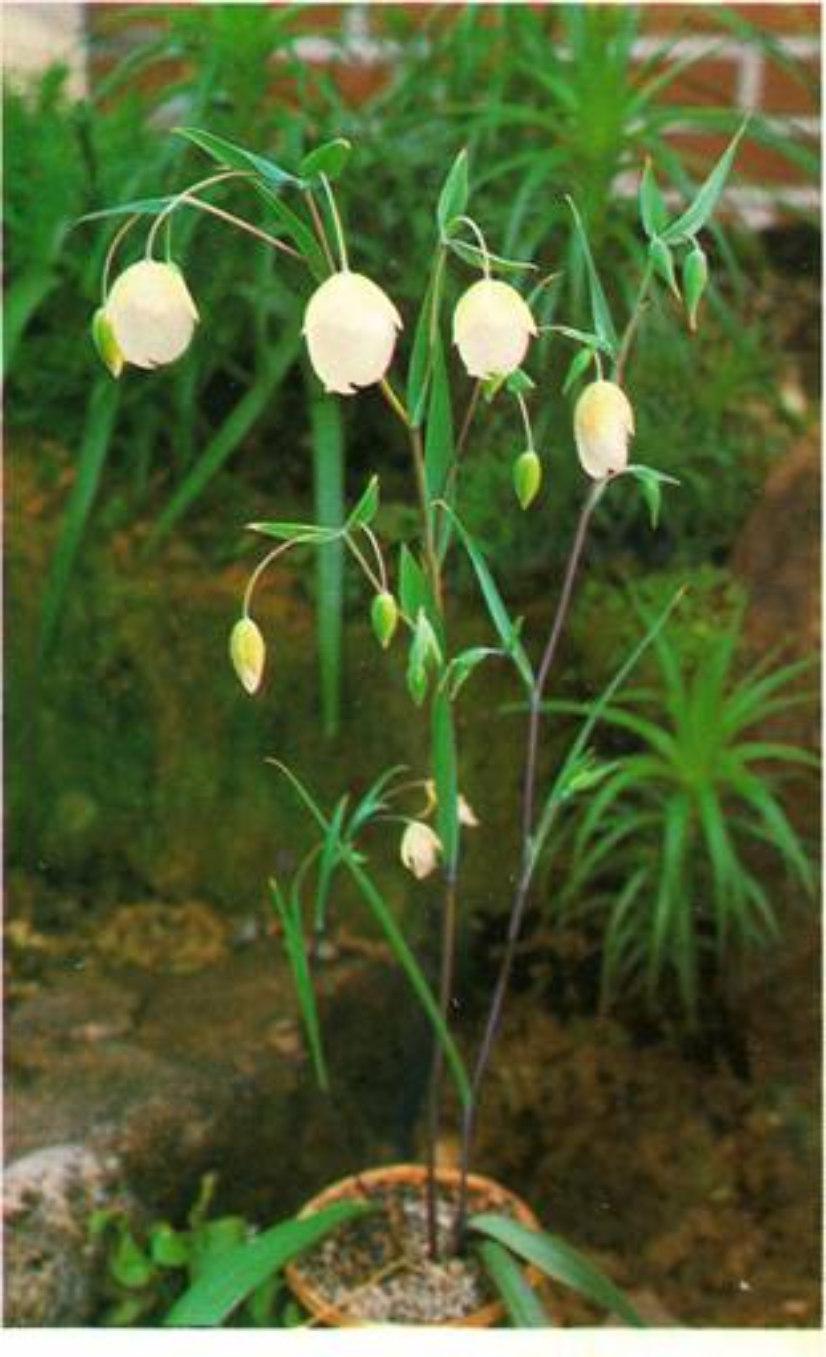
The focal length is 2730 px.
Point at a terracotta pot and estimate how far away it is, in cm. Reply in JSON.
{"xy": [420, 1183], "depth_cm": 157.4}
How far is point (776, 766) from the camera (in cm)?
176.6
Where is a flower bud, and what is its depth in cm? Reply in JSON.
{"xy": [349, 333], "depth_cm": 118.8}
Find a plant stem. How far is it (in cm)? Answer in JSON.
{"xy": [527, 853], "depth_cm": 142.6}
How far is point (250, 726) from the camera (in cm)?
174.8
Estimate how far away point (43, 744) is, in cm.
175.2
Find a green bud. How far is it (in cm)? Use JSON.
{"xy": [694, 280], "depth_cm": 125.6}
